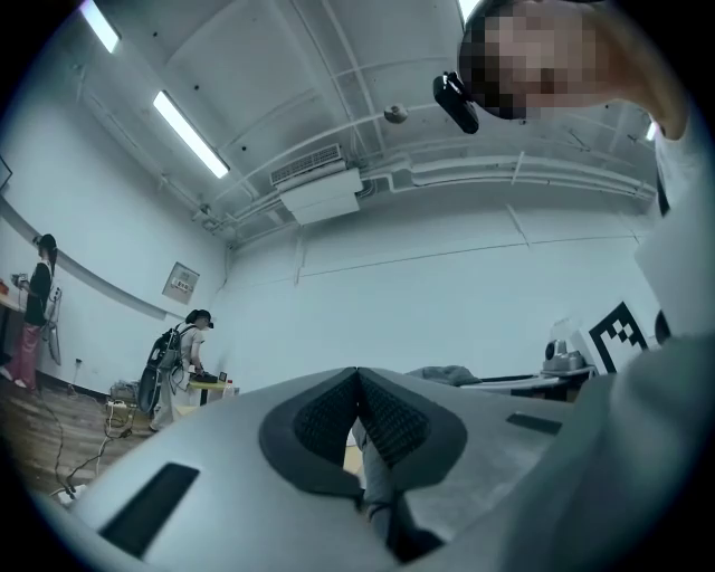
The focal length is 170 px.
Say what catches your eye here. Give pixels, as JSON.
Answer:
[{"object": "cloth", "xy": [377, 474]}]

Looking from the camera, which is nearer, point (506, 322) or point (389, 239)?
point (506, 322)

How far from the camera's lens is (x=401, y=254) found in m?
1.730

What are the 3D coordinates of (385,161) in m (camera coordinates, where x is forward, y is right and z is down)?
(1.564, 0.316, -1.332)

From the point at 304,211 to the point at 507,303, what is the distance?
7.942ft

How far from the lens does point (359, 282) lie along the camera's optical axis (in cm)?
174.6

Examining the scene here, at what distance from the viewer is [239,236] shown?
2.780 m

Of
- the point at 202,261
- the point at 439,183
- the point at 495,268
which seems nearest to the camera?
the point at 495,268

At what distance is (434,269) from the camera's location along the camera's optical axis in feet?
5.039

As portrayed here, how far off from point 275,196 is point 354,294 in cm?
179.6

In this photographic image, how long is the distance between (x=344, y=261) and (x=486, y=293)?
1.481m

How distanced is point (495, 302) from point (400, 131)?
2235 millimetres

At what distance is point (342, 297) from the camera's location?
1727 millimetres

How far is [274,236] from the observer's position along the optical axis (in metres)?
2.743

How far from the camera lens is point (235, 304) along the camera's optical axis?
2.308 metres

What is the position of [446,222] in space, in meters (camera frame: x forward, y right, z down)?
(1.721, 1.018, -0.706)

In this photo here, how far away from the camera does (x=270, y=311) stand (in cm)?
198.7

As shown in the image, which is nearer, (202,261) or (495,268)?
(495,268)
